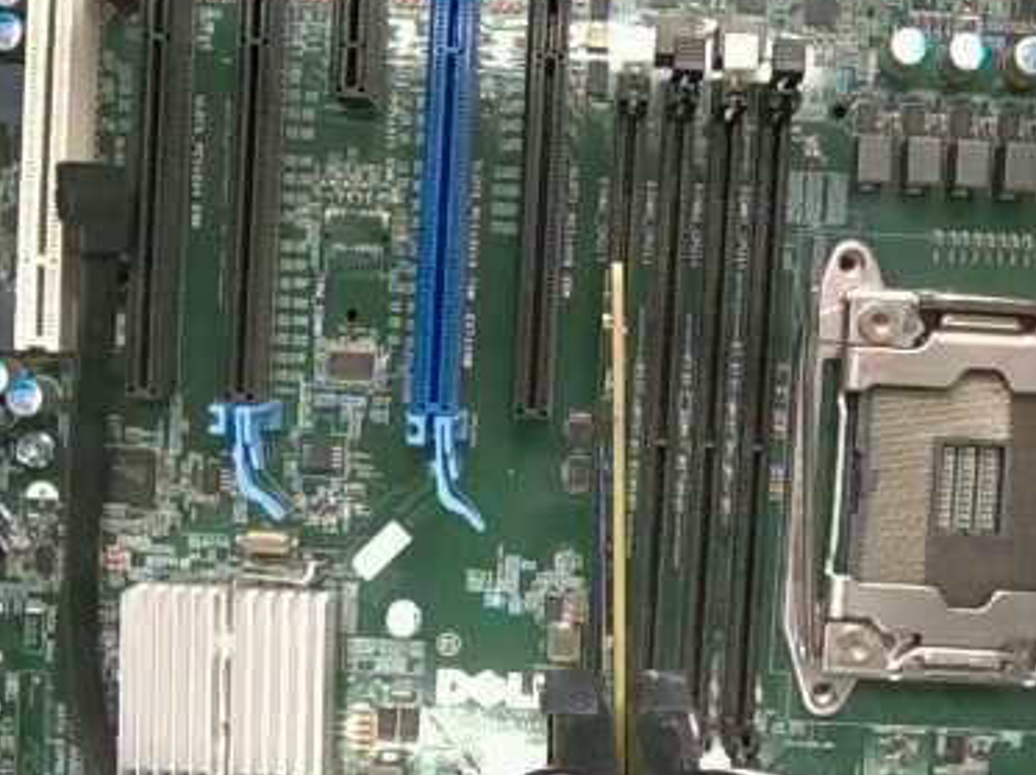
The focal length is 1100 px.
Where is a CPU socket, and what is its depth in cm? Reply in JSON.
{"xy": [967, 429], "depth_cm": 23.5}
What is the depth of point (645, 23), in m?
0.234
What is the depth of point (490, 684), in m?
0.240
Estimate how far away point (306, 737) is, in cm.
23.3
